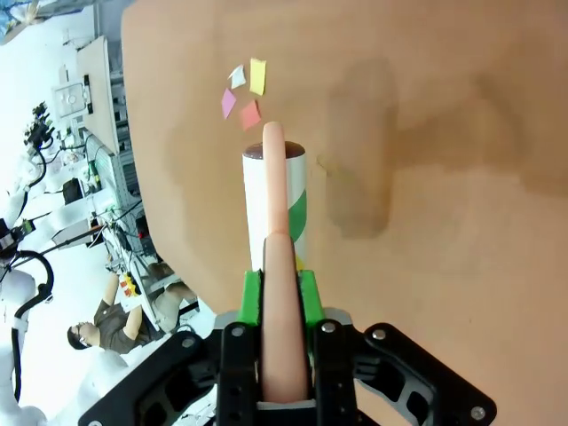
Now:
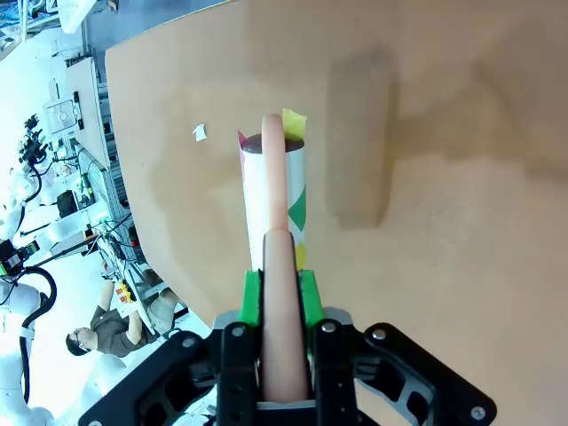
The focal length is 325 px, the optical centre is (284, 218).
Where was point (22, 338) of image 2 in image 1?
[14, 330]
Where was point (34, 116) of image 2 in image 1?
[42, 104]
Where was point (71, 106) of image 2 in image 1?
[80, 90]
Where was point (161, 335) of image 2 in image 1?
[167, 332]
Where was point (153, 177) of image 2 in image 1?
[171, 150]
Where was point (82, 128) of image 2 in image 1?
[91, 112]
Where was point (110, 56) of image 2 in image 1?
[127, 17]
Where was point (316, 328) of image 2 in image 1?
on the gripper
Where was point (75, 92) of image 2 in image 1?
[86, 76]
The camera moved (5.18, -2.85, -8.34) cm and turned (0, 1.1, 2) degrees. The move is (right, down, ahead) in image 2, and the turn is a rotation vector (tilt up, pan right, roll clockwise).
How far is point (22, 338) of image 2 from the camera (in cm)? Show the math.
In image 1: (14, 330)
Lens distortion: too large to triangulate
Depth ≈ 64.2 cm
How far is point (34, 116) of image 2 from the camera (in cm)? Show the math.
In image 1: (42, 104)
Lens distortion: too large to triangulate
Depth ≈ 291.9 cm
